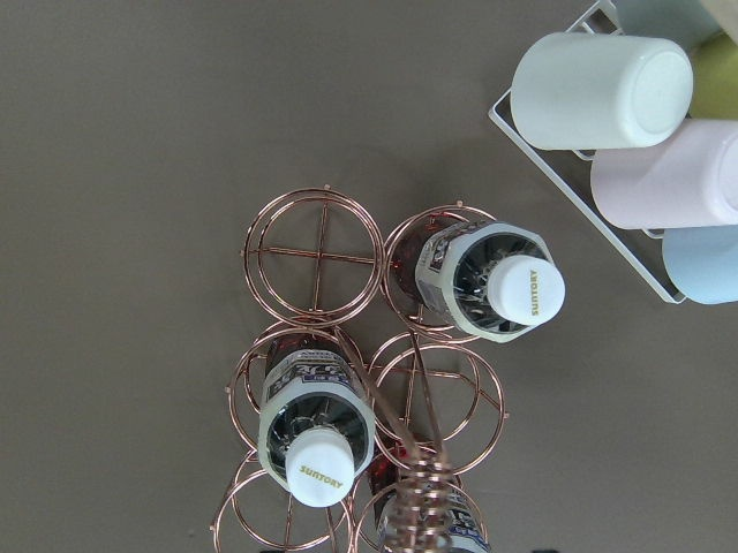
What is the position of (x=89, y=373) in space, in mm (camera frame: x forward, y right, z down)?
(436, -228, 77)

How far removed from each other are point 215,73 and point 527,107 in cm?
24.9

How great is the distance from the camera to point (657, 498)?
0.470 metres

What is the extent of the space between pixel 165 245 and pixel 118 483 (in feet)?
0.657

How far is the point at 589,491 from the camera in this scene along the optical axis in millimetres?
467

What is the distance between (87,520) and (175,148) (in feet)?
1.033

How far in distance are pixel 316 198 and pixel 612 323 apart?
0.274m

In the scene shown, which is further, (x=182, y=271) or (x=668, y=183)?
(x=182, y=271)

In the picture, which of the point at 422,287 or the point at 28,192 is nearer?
the point at 422,287

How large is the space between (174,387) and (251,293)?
0.113 metres

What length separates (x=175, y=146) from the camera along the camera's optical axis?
43.2 cm

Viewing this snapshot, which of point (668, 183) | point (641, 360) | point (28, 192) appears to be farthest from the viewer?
point (641, 360)

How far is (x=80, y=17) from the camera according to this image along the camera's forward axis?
0.422 meters

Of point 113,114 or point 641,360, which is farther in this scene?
point 641,360

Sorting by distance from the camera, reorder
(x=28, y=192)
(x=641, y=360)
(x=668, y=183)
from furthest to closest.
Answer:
1. (x=641, y=360)
2. (x=28, y=192)
3. (x=668, y=183)

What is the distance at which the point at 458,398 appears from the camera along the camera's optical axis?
45.6 cm

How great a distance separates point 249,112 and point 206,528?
347mm

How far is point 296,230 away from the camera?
0.442 metres

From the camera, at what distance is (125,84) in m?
0.427

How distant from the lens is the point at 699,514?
0.473 metres

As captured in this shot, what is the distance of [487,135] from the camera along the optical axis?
447mm

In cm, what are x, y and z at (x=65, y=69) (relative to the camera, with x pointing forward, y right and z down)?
(42.4, -24.1, -16.7)

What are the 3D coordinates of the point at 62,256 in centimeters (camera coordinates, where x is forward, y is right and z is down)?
(43.0, -24.6, -1.9)
